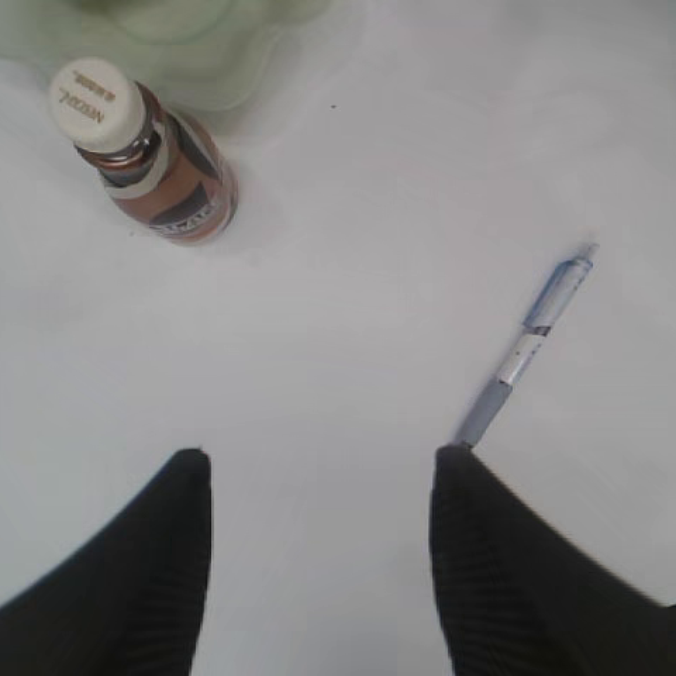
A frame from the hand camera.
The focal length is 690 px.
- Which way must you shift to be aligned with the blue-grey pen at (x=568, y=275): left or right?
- Right, judging by the image.
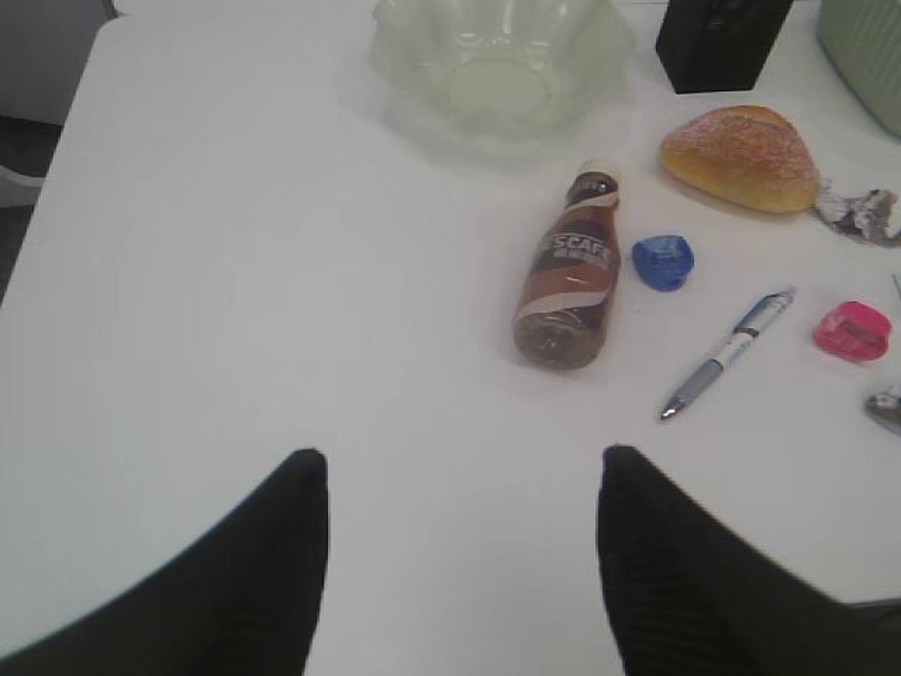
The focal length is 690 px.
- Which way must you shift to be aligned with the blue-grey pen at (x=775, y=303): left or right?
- Right, judging by the image.
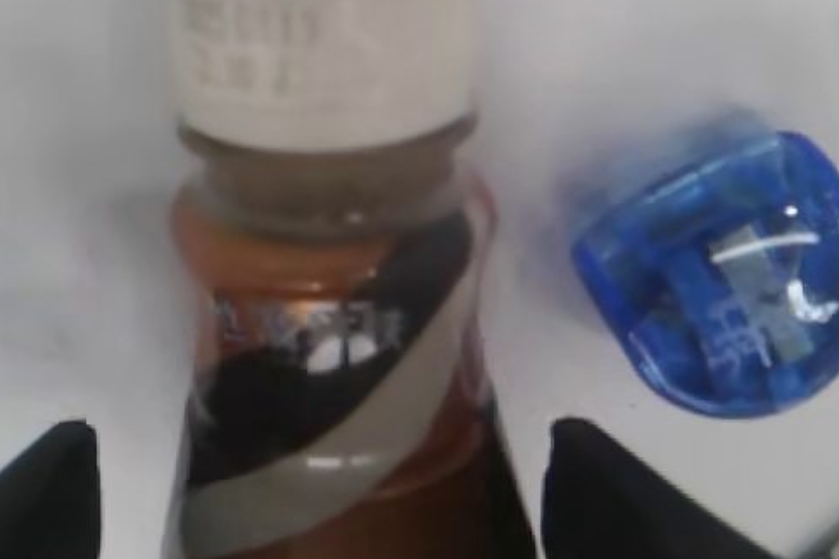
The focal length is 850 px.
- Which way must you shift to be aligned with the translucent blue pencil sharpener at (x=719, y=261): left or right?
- Right, judging by the image.
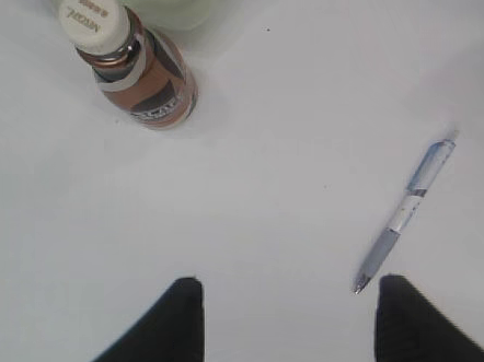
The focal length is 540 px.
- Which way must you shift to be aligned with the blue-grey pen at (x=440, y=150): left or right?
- Right, judging by the image.
